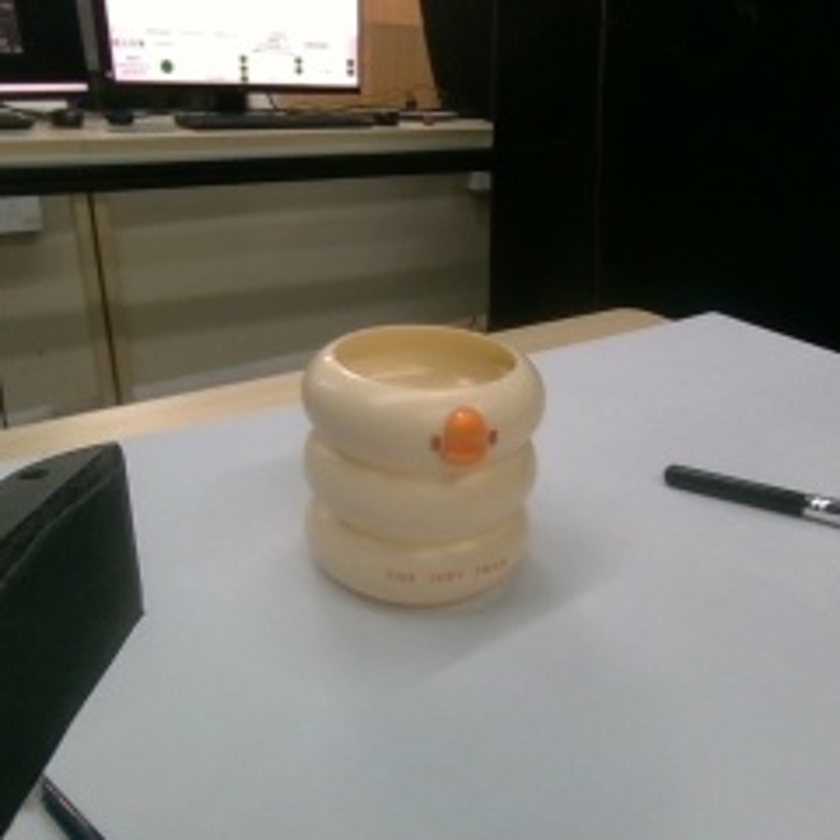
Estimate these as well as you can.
Please work out how wide the cup is. A rough figure will do. Tell me briefly. About 96 mm across.
Give the 3D distance separating the cup at [421, 463] and the makeup brush at [761, 495]. A rough figure will do. Tell me briefly. Around 219 mm.
